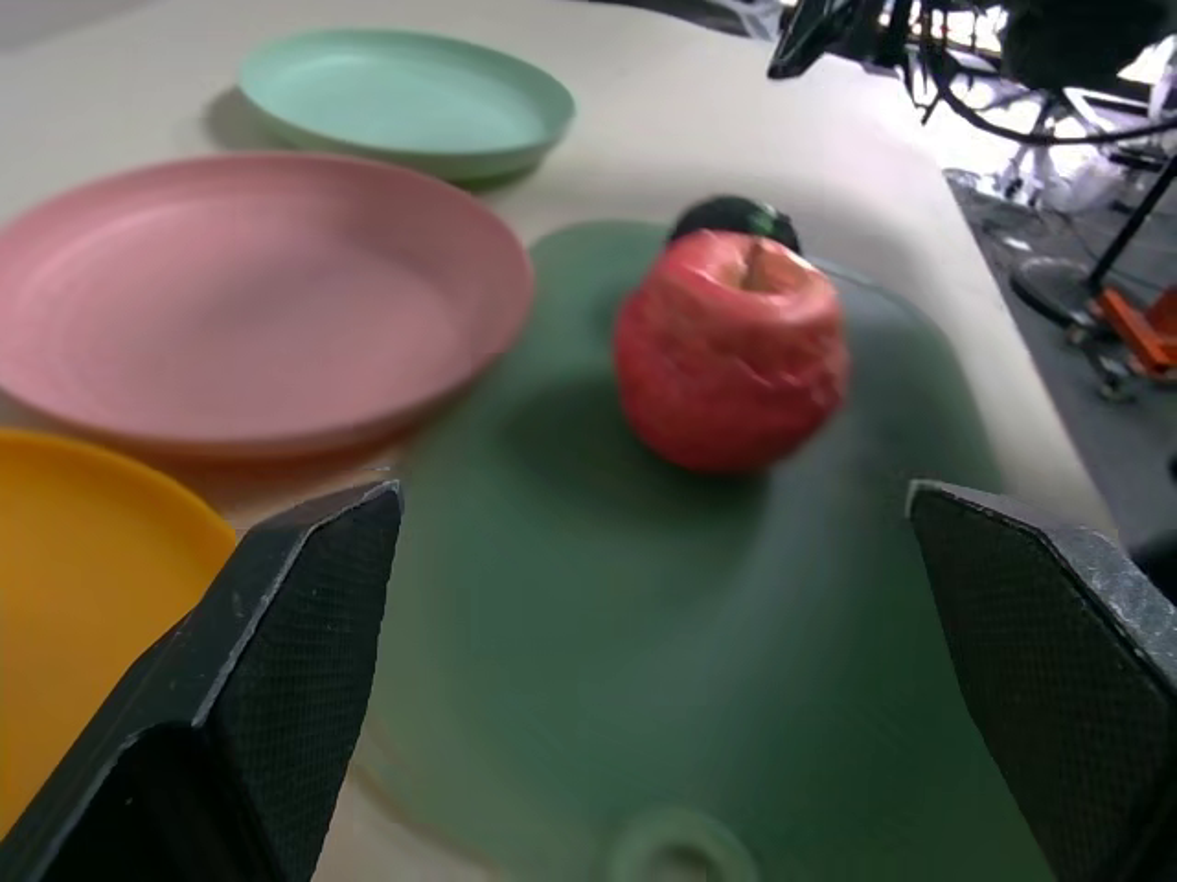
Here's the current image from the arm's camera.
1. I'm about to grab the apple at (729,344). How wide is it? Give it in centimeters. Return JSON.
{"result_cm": 7.0}
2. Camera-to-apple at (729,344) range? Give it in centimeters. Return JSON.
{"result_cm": 20.4}
